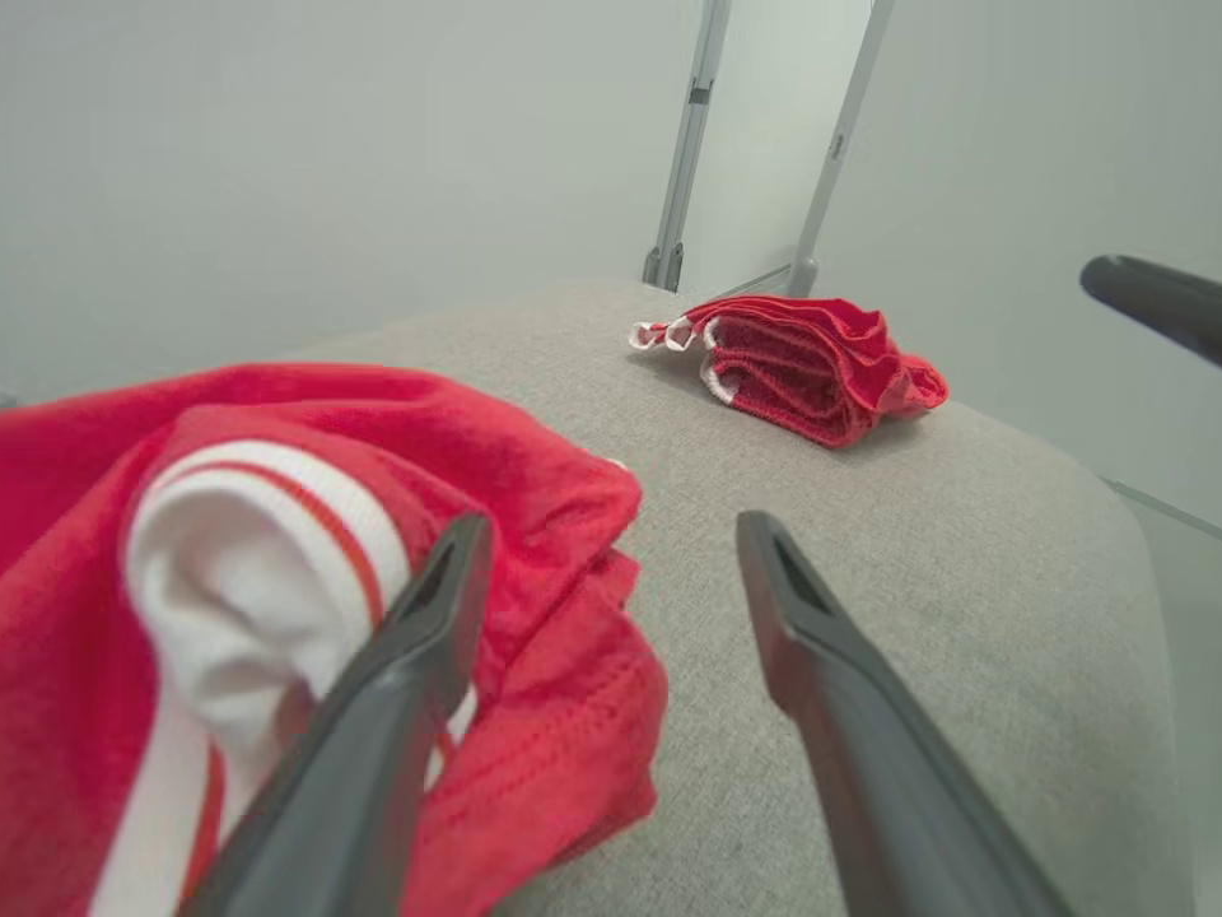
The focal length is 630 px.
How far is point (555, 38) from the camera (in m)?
0.759
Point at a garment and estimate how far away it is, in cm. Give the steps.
Position in the image: (806, 364)
Edges: (765, 418), (816, 301)
Span in pixels = sqrt((816 - 765)^2 + (418 - 301)^2) = 128 px
True span: about 7.4 cm
Depth = focal length * true span / span in pixels = 630 * 7.4 / 128 = 36.4 cm
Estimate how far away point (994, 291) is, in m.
1.065
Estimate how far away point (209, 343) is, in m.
0.616
